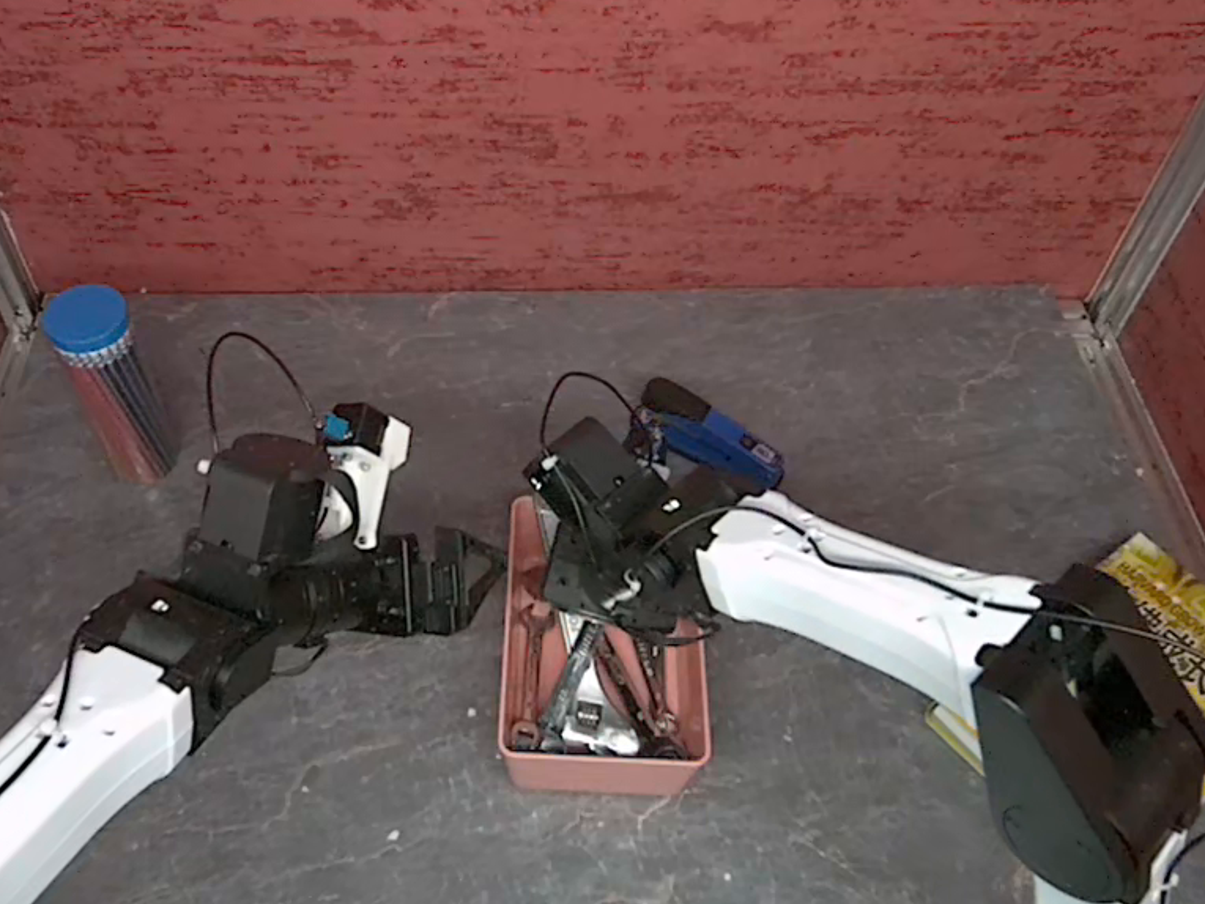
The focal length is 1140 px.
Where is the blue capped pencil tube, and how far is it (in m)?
(87, 328), 0.937 m
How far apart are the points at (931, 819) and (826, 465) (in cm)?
34.2
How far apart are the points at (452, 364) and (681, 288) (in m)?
0.271
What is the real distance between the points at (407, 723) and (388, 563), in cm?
27.3
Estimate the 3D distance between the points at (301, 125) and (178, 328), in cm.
27.2
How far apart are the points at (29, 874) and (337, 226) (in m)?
0.812
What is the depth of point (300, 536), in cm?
64.5
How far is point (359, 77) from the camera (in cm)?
105.2
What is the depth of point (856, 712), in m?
0.942
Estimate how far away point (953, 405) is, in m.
1.157
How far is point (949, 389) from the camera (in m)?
1.167
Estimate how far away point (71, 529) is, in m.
1.053
